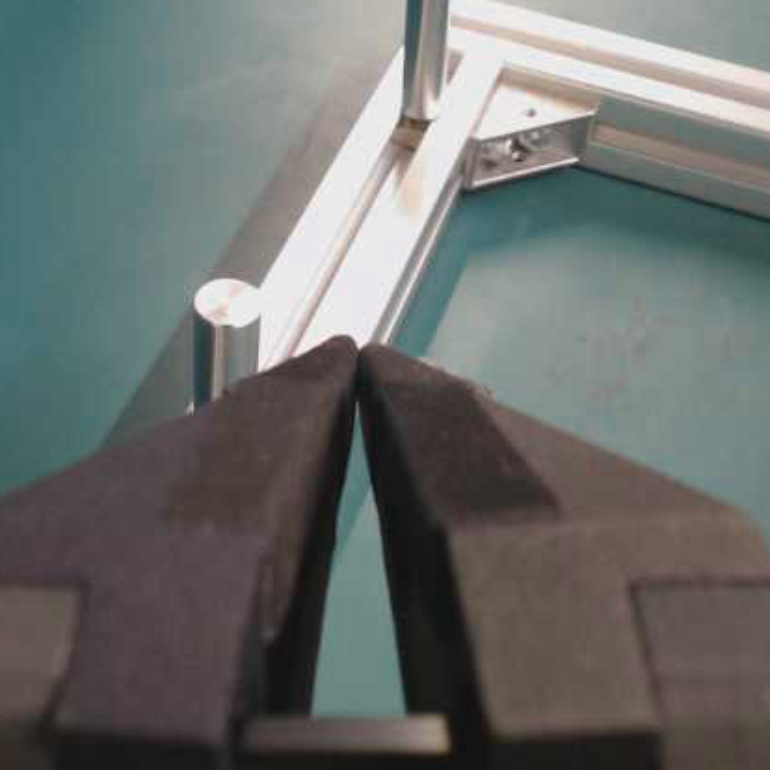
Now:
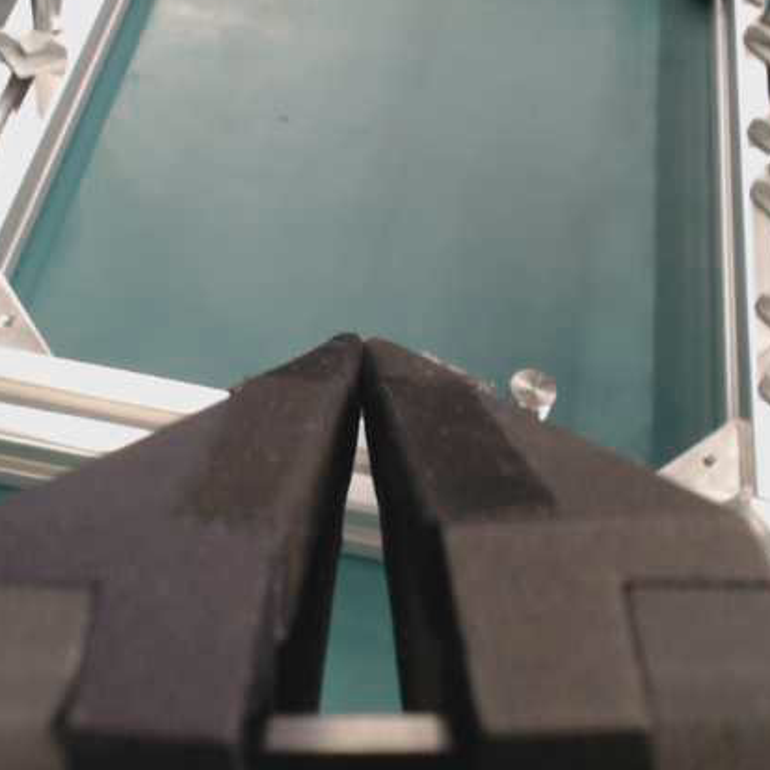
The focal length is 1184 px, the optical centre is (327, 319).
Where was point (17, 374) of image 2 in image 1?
out of view
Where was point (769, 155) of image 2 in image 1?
out of view
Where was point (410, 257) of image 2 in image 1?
out of view
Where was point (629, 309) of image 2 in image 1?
out of view
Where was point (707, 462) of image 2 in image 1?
out of view
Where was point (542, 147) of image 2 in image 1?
out of view
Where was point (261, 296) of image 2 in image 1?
out of view
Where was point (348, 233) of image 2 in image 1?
out of view
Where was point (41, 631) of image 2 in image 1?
on the gripper
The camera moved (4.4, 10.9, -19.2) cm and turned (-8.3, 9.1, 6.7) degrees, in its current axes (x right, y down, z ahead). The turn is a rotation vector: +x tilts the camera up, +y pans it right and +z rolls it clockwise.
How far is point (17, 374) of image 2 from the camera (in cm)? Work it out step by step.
In image 1: out of view, so can't triangulate
Estimated depth ~ 34.9 cm
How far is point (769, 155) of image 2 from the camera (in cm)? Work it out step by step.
In image 1: out of view, so can't triangulate
Estimated depth ~ 44.1 cm
